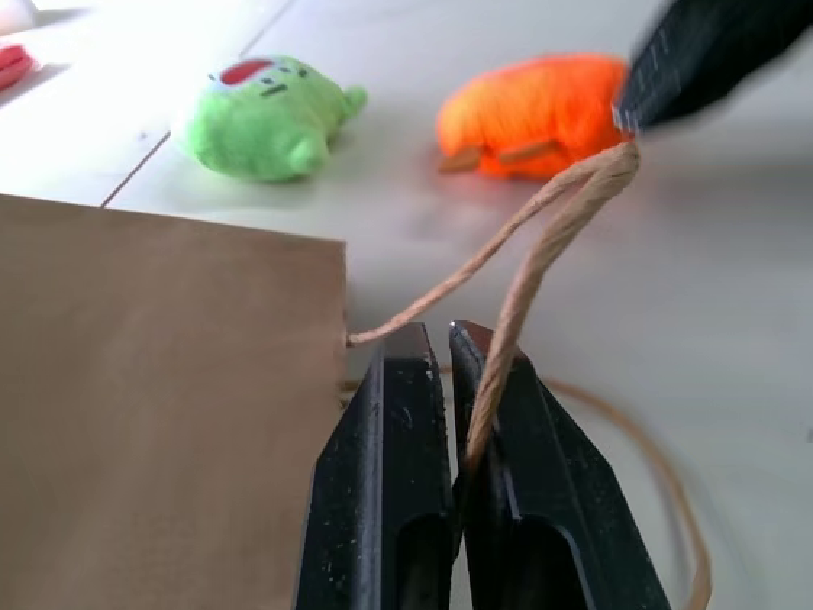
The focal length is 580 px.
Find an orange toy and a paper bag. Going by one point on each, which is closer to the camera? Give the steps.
Orange toy: at (535, 116), depth ~ 23.9 cm
Paper bag: at (126, 373), depth ~ 15.4 cm
Depths: 15.4 < 23.9
Closer to the camera: paper bag
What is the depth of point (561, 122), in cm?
23.5
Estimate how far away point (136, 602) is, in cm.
10.2
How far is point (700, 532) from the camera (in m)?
0.14
